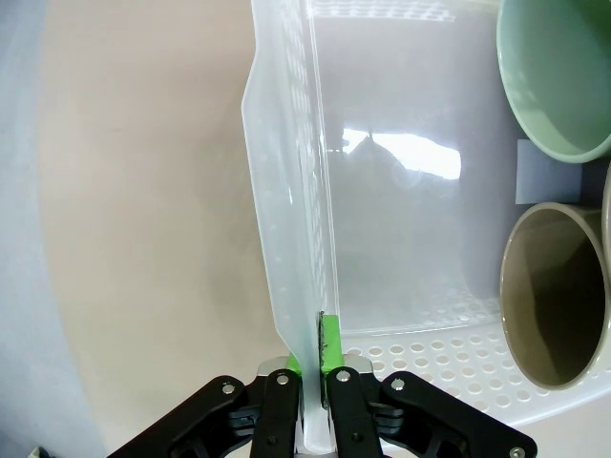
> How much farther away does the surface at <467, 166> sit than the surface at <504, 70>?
4cm
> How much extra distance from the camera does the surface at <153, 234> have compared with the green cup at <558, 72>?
6cm
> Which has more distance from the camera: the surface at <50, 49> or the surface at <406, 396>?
The surface at <50, 49>
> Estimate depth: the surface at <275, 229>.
10cm
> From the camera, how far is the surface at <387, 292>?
20cm
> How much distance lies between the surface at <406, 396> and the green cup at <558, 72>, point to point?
17cm
